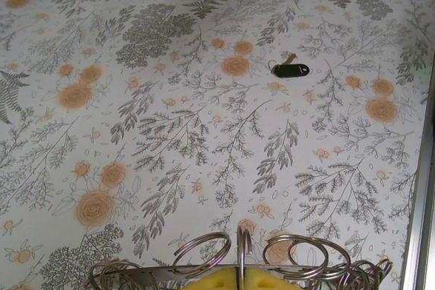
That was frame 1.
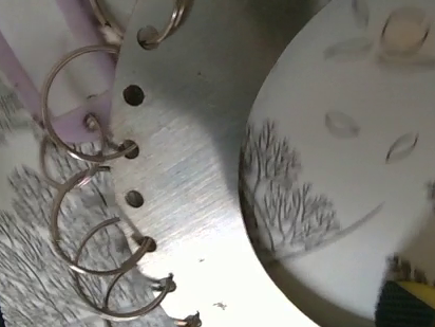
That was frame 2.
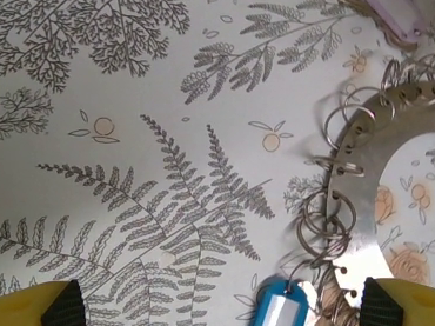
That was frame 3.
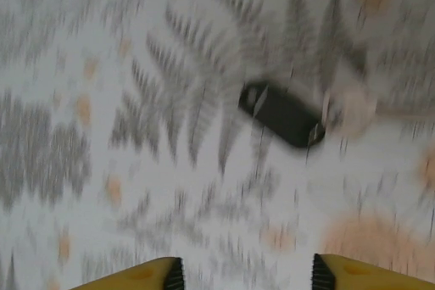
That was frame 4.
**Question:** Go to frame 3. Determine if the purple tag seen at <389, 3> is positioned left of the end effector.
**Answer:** No.

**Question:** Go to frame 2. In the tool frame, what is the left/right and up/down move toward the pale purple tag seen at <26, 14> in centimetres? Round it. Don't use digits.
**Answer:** Left three centimetres / up six centimetres.

